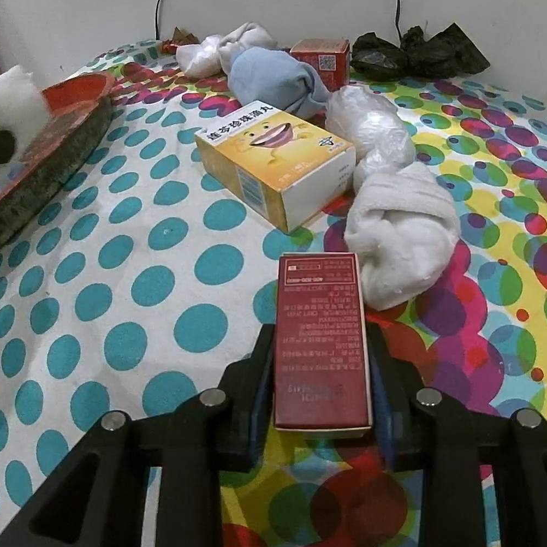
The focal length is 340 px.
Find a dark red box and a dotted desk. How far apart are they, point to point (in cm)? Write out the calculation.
Dark red box: pixel (322, 336), depth ≈ 10.0 cm
Dotted desk: pixel (117, 303), depth ≈ 14.4 cm
Gap in the image plane ≈ 10.2 cm
Depth gap = 14.4 - 10.0 = 4.4 cm
Distance = √(gap in the image plane² + depth gap²) = √(10.2² + 4.4²) = 11.1 cm
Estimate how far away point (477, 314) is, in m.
0.132
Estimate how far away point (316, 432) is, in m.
0.086
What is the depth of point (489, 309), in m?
0.133
